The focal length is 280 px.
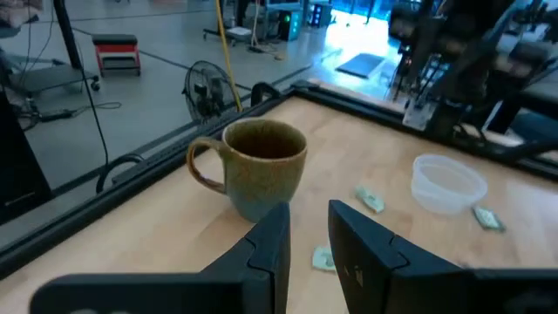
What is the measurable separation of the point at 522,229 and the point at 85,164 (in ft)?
6.729

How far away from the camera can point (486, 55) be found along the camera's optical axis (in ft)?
1.097

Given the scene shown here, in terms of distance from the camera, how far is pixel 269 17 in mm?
5053

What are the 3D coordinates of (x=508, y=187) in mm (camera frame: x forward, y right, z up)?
(533, 433, -53)

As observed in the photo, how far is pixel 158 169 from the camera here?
1.366 ft

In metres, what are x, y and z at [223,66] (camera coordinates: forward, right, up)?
(3.632, -0.744, 1.202)

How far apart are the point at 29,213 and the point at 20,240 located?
137.8cm

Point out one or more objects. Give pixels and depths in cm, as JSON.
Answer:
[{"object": "mug", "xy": [257, 166], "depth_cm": 30.6}]

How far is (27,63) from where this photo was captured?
266.8 cm

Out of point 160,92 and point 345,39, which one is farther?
point 345,39

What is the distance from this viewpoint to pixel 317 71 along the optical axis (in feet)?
12.989

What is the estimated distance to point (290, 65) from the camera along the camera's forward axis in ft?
13.306

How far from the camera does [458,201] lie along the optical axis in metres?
0.413

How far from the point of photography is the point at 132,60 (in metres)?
3.131

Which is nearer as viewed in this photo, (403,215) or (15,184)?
(403,215)

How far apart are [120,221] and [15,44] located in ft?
12.245

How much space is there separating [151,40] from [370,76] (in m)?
3.242

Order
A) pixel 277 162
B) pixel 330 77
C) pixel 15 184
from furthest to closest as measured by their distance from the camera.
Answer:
pixel 330 77
pixel 15 184
pixel 277 162
